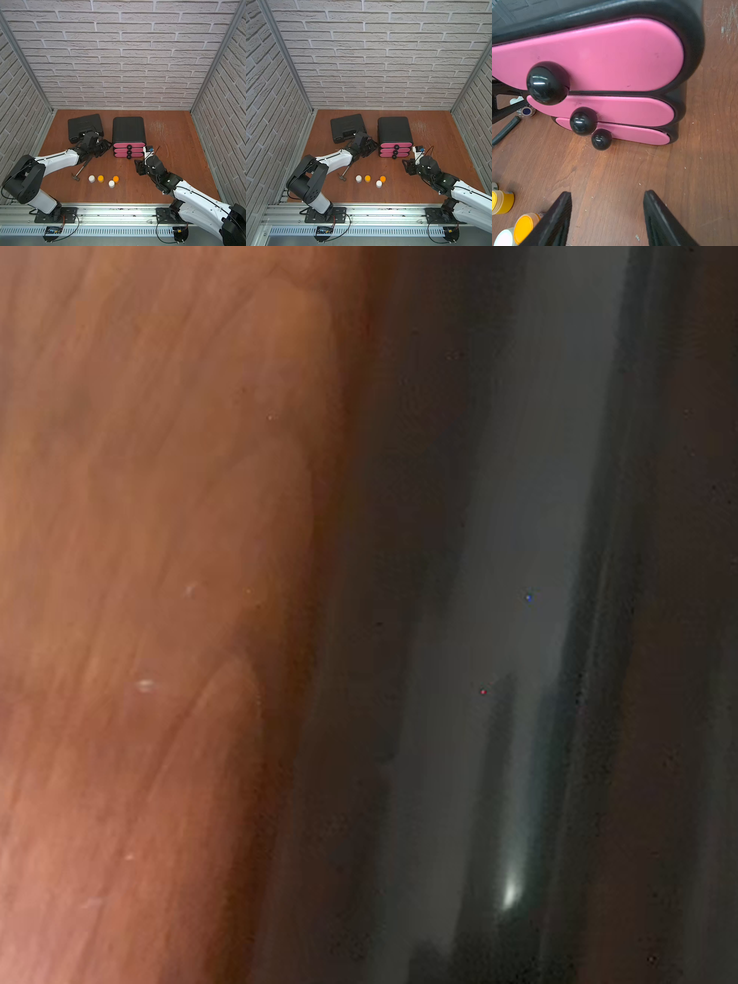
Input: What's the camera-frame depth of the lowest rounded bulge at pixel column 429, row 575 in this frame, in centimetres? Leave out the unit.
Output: 13.3
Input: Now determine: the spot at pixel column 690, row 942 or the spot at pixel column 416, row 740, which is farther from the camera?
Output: spot at pixel column 416, row 740
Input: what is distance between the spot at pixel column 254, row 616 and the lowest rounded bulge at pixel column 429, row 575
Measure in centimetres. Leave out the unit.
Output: 5.1
